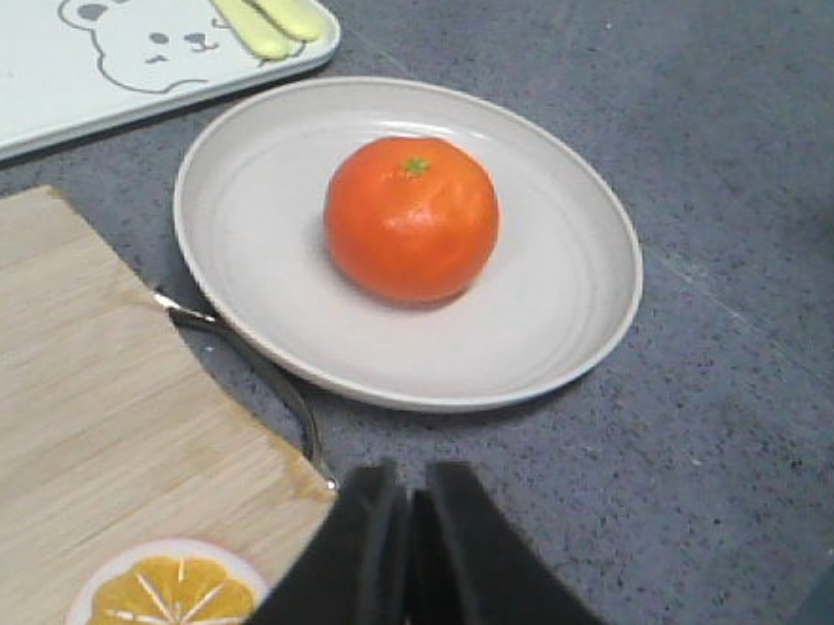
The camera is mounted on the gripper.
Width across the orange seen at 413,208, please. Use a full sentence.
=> For the orange seen at 413,208, the width is 7.0 cm.
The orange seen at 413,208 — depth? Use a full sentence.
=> The range from the camera to the orange seen at 413,208 is 35.6 cm.
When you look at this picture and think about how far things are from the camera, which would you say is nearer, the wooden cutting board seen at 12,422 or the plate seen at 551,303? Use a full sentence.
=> Checking the wooden cutting board seen at 12,422 against the plate seen at 551,303, the one with less depth is the wooden cutting board.
